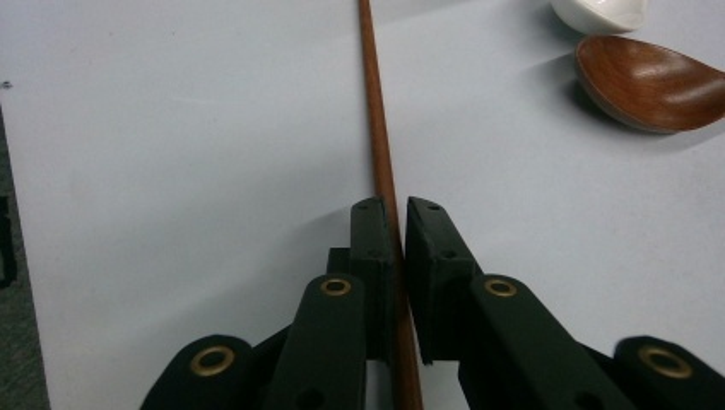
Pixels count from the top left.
### How far does the stick at (x=378, y=128) lie from the point of view of this shot? Give it in centimeters. Roughly is fine. Leave out the unit.
13

### Range to pixel (x=592, y=192)? Give it in centimeters. Roughly is fine. Leave out the unit.
13

### Between pixel (x=93, y=65) and the stick at (x=378, y=128), how far is it? Give it in centimeters. Roughly is fine. Leave out the unit.
11

### Pixel (x=24, y=243) or pixel (x=93, y=65), which one's closer?
pixel (x=24, y=243)

### is pixel (x=303, y=282) further away than 20 cm from cam
No.

### Distance of pixel (x=486, y=140) from the lens? Give it in centimeters. Roughly is fine. Leave out the unit.
14

### Find the depth of pixel (x=197, y=151). Give it in centimeters. Roughly is fine. Leave out the unit.
13

### How far back from the lens is pixel (x=229, y=123)? Give it in centimeters. Roughly is fine. Leave out the unit.
13

